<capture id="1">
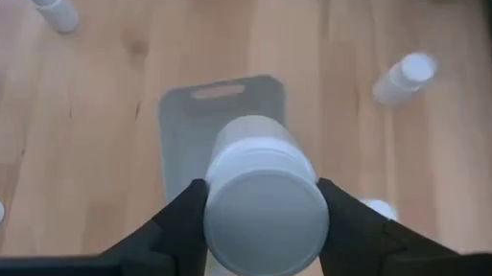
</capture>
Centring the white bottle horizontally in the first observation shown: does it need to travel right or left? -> left
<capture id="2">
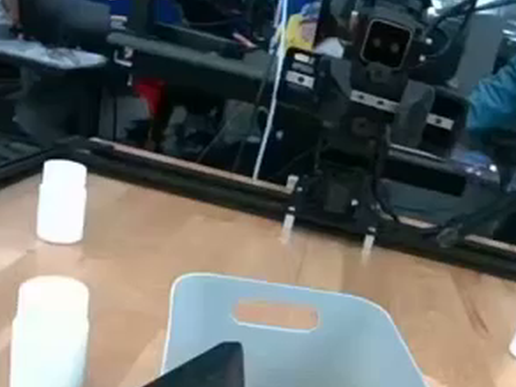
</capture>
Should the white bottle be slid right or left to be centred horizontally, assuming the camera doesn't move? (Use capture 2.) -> right
